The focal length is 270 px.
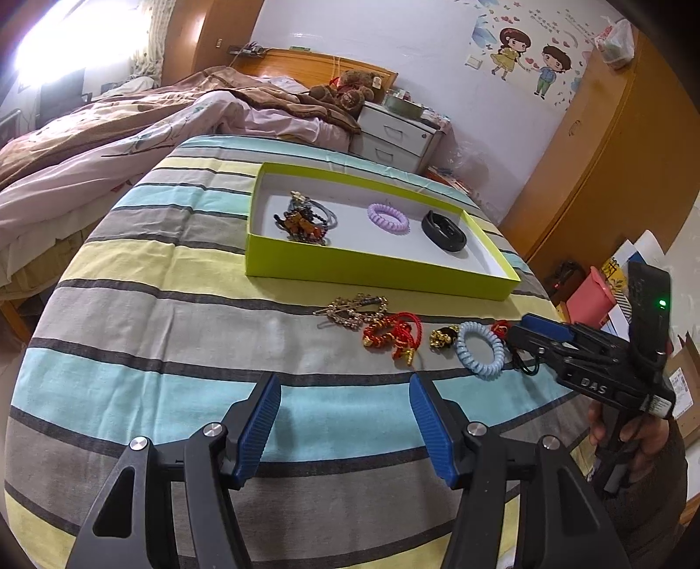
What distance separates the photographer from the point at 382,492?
114 millimetres

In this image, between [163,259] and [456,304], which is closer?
[163,259]

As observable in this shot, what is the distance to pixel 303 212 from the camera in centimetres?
21.5

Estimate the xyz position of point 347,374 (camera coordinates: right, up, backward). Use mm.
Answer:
(0, -41, -158)

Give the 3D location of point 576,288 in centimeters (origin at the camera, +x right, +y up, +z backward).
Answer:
(96.1, 7.5, -81.9)

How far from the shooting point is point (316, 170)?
0.275 meters

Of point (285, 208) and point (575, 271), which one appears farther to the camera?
point (575, 271)

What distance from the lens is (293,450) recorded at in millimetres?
117

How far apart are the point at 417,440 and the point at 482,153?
179.7 centimetres

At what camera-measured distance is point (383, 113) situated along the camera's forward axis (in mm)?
1084

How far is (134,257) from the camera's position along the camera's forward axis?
0.150 metres

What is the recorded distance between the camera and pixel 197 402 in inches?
4.52

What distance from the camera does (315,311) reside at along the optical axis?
0.181 m

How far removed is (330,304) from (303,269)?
0.103 feet

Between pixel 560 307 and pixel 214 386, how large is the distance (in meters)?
1.154

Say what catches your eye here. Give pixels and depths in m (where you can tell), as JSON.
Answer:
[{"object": "lime-green box tray", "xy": [372, 272], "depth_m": 0.201}, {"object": "red braided bracelet", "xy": [390, 335]}, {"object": "gold clip", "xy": [351, 305], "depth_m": 0.195}, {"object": "striped cloth", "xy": [175, 350], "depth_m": 0.128}]

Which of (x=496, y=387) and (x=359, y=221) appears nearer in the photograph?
(x=496, y=387)

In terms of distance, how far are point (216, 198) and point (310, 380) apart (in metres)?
0.205
